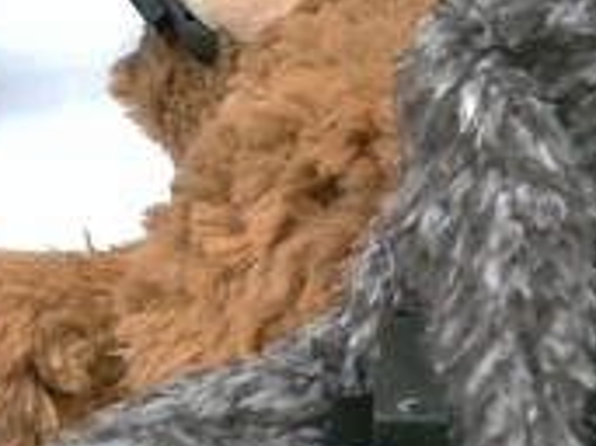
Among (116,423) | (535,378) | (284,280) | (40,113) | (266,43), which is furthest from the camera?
(40,113)

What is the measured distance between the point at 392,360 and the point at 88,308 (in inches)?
4.52

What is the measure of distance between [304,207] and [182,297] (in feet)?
0.109

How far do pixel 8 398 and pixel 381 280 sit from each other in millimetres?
111

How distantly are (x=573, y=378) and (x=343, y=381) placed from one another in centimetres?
3.4

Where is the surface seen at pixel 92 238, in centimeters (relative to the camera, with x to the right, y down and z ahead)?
(-7.3, 0.7, 28.9)

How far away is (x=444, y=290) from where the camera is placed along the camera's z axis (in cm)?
8.4

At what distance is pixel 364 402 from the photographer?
8.9 centimetres

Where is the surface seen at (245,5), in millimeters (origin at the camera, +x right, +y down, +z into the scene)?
(-12, -53, 197)

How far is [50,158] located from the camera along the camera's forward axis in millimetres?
334

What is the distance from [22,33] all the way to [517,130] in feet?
1.261

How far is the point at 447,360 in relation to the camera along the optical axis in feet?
0.264

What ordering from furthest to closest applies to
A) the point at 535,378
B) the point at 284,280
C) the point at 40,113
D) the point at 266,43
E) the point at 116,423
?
the point at 40,113 → the point at 266,43 → the point at 284,280 → the point at 116,423 → the point at 535,378

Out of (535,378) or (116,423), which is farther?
(116,423)

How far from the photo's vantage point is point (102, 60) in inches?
15.30

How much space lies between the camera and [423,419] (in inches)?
2.98

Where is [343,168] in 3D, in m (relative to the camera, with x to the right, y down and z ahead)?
(0.010, -0.011, 0.157)

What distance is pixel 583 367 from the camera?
0.075m

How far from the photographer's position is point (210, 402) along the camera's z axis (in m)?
0.098

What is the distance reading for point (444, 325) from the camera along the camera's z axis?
0.083 metres

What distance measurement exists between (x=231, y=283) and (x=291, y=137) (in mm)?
33

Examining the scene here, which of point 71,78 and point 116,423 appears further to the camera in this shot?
point 71,78

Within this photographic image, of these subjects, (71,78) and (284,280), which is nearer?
(284,280)
